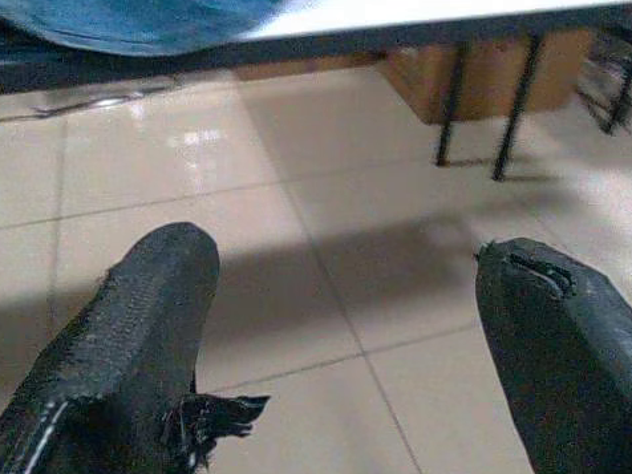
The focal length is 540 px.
Operator: What's the distance from my viewpoint to the surface at [371, 388]?
A: 37.5 in
B: 70.8 in
Robot: A
Operator: Report the depth value at the surface at [535, 458].
A: 3.1 in
B: 1.6 in
C: 0.8 in
Robot: A
Operator: Which is the far one, the surface at [409, 20] or the surface at [202, 36]?
A: the surface at [202, 36]
B: the surface at [409, 20]
Robot: B
Operator: how far away is the surface at [183, 445] from the camera in this shot
A: 3.0 in
B: 1.5 in
Robot: A
Operator: Along the viewing direction, how far away is the surface at [132, 279]?
A: 1.7 in
B: 3.0 in
Robot: B
